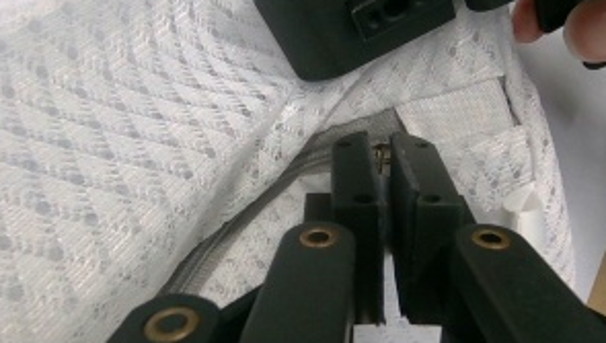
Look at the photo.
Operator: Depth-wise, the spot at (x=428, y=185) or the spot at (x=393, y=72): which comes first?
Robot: spot at (x=428, y=185)
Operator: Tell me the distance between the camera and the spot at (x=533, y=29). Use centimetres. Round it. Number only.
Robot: 13
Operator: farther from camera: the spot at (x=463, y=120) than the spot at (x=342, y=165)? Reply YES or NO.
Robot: YES
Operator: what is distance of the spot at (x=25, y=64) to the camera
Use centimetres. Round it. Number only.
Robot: 11
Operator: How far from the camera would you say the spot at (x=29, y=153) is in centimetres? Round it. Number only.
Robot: 11
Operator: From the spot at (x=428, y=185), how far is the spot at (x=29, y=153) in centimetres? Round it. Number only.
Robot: 9
